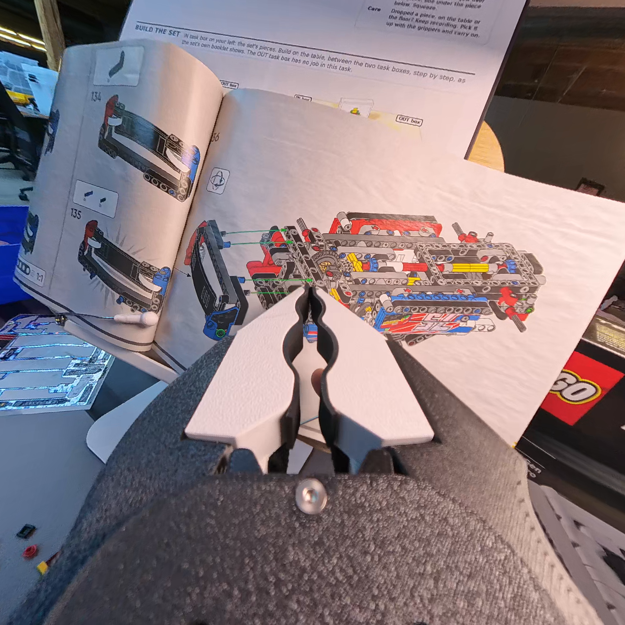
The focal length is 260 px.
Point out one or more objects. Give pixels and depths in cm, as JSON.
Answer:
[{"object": "open instruction booklet", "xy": [304, 169], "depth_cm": 16.0}]

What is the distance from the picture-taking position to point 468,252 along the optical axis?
0.151 meters

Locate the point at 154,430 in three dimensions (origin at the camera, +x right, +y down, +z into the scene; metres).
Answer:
(-0.039, 0.029, 0.065)

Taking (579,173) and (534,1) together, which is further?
(579,173)

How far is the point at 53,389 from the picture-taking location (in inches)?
12.94

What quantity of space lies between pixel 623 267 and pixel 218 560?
3.818m

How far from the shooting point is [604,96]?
8.818ft

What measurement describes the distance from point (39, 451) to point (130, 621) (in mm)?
361

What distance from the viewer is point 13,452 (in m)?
0.265

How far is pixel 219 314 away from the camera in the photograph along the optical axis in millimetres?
169

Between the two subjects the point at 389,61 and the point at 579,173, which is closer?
the point at 389,61

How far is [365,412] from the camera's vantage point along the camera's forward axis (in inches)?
2.73

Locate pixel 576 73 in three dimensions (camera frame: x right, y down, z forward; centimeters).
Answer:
(278.6, -252.2, 276.6)

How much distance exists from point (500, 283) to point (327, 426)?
0.445 ft

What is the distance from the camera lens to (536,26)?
2364mm

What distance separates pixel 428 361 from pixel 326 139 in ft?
0.479

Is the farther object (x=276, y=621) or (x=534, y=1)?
(x=534, y=1)

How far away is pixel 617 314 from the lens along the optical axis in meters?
1.123
